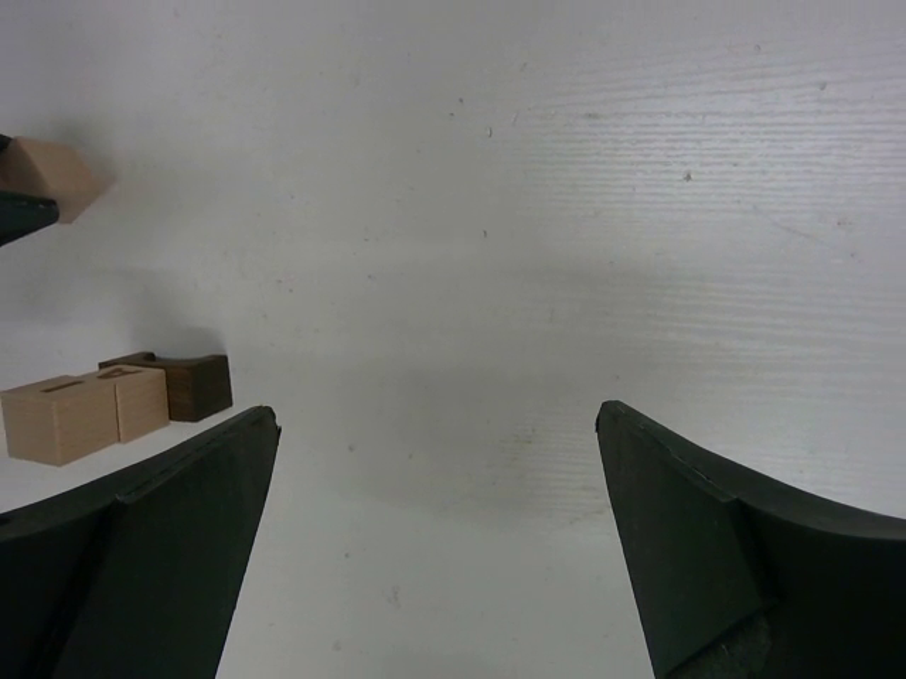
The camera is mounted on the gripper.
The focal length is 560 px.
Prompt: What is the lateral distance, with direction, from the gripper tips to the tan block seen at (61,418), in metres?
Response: About 0.156 m to the left.

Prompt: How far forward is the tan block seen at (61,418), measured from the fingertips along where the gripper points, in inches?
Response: Still 1.7 in.

